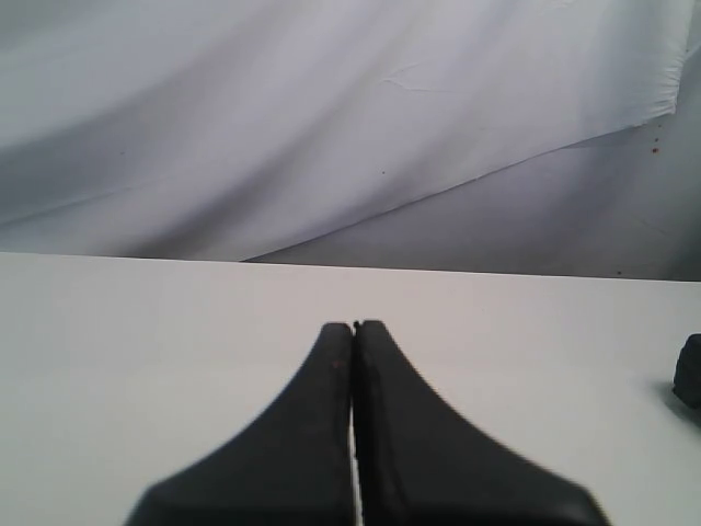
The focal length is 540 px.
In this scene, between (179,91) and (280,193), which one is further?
(280,193)

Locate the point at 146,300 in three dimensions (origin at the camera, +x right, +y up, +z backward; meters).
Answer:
(-0.219, -0.067, -0.587)

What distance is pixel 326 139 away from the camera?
0.826 metres

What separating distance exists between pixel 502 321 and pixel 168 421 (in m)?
0.371

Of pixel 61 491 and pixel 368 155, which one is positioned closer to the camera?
pixel 61 491

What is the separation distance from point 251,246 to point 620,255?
0.662 m

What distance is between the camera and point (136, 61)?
75.6 cm

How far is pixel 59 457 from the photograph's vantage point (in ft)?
1.241

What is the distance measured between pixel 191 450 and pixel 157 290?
10.08 inches

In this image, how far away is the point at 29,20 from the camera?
73.1cm

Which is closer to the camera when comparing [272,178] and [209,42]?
[209,42]

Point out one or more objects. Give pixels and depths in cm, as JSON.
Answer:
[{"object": "case", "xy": [688, 372], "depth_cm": 46.4}]

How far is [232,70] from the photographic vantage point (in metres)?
0.769

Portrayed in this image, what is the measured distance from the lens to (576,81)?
778mm

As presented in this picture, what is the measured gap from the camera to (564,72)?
0.774 metres

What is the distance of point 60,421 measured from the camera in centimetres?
41.1

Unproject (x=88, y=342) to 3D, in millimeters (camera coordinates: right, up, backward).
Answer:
(-243, -97, -507)

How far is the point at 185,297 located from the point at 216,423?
8.21 inches
